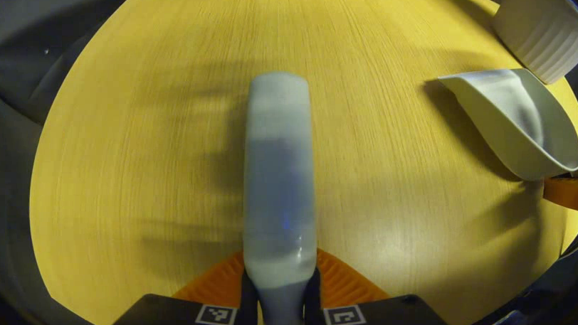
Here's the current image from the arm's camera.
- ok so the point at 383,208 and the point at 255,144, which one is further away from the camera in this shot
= point at 383,208
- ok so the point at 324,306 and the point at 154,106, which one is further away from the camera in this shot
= point at 154,106
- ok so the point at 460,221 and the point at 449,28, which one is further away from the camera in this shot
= point at 449,28
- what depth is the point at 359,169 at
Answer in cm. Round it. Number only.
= 16
